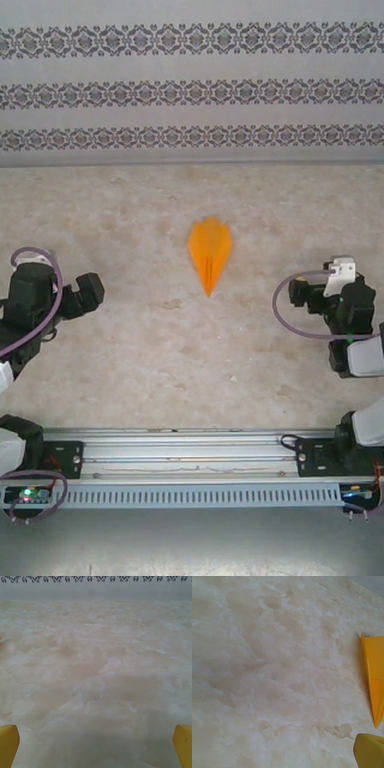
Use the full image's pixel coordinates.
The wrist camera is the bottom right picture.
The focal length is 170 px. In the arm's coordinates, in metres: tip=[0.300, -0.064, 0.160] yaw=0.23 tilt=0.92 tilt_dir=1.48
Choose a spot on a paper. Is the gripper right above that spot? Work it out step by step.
Paper: at (383, 676)
Going straight down, the gripper lands at: (226, 746)
Offset right in the picture ≈ 0.284 m
Offset up in the picture ≈ 0.131 m
Picture right, in the arm's axes = (cos(yaw), sin(yaw)) = (cos(0.23), sin(0.23)) = (0.974, 0.228)
Picture up, in the arm's axes = (-sin(yaw), cos(yaw)) = (-0.228, 0.974)
Move = offset right * picture right + offset up * picture up = 0.284 * (0.974, 0.228) + 0.131 * (-0.228, 0.974) = (0.247, 0.192) m
New position = tip + move = (0.300, -0.064) + (0.247, 0.192) = (0.547, 0.128) m
Length of the move = sqrt(0.247^2 + 0.192^2) = 0.313 m
Lined up (within 0.02 m)? 0.313 >= 0.02, so no
